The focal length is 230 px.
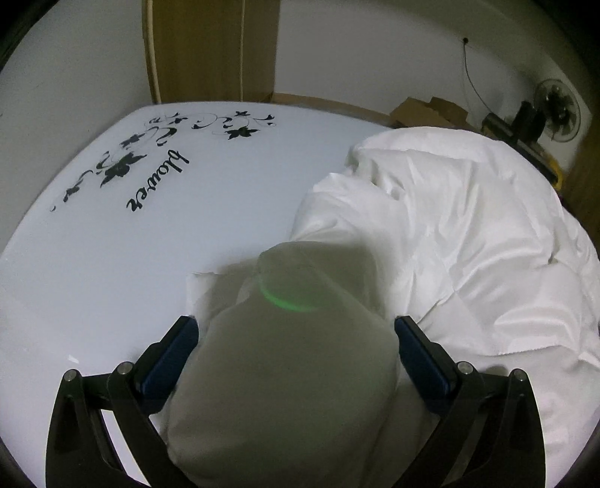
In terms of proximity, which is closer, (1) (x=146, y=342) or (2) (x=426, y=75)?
(1) (x=146, y=342)

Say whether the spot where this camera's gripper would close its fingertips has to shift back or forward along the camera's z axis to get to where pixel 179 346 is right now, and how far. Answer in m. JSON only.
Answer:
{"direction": "back", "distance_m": 0.049}

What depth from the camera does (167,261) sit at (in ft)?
0.46

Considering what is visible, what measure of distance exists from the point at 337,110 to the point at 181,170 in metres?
1.32

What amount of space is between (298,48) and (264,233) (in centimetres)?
152.0

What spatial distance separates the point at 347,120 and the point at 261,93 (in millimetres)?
1097

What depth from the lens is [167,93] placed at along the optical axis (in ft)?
1.48

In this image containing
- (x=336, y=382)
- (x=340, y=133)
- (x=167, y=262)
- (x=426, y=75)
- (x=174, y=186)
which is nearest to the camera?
(x=336, y=382)

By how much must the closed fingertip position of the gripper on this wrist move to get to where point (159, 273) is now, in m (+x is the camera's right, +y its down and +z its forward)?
(-0.090, -0.019, 0.005)

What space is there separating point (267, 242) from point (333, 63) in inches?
59.08

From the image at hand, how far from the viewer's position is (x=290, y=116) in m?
0.29

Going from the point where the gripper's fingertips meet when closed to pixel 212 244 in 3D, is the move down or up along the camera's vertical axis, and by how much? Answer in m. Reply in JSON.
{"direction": "up", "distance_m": 0.038}

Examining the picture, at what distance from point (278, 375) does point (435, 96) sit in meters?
1.69

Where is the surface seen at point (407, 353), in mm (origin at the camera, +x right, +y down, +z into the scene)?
(48, 45, 85)

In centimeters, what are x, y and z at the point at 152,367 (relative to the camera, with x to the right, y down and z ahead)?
(-5.0, 4.1, 6.2)

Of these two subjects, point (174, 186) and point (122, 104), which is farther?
point (122, 104)

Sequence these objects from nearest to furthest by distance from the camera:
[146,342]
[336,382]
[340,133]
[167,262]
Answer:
[336,382] → [146,342] → [167,262] → [340,133]

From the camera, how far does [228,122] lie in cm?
27.3

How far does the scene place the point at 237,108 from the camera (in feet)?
1.00

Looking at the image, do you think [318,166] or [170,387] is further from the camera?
[318,166]

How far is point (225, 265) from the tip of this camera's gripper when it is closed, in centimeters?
5.3

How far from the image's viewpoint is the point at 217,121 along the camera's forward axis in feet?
0.90

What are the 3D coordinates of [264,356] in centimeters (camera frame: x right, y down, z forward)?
(-1.0, 3.3, 6.7)

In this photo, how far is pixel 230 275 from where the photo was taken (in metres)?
0.14

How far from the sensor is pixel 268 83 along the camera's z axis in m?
1.15

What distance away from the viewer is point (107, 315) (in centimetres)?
11.1

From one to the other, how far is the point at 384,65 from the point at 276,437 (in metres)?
1.62
